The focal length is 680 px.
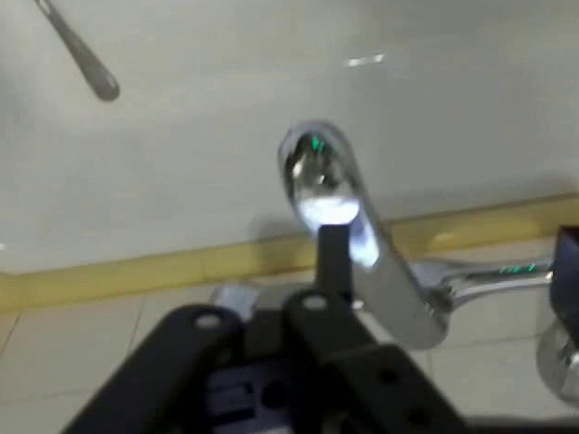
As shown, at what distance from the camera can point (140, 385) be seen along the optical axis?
0.102m

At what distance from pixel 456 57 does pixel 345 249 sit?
0.492 metres

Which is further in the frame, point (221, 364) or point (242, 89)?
point (242, 89)

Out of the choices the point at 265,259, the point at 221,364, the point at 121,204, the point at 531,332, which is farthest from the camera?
the point at 121,204

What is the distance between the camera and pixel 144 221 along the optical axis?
56.0 centimetres

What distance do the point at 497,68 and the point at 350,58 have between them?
130 millimetres

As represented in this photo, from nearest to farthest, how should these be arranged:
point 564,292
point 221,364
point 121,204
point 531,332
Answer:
point 221,364
point 564,292
point 531,332
point 121,204

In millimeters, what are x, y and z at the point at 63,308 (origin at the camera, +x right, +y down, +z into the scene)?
(-181, 73, 564)

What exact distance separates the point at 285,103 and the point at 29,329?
0.287 meters

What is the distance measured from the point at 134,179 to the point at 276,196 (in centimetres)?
13.8

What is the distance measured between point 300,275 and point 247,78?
8.10 inches

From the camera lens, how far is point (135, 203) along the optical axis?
0.580m

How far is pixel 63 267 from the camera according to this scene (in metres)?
0.561

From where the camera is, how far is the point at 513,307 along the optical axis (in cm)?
47.4

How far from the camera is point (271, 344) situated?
121 millimetres

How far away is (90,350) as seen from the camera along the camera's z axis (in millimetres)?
523

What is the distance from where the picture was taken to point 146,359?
4.27 inches

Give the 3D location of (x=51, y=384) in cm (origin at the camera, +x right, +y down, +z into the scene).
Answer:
(-17.1, 12.0, 50.9)

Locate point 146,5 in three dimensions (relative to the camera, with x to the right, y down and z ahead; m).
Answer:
(-0.123, -0.183, 0.591)

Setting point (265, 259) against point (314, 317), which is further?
point (265, 259)

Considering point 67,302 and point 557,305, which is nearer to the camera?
point 557,305

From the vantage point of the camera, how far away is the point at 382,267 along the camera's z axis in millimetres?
272

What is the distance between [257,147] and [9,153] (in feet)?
0.709
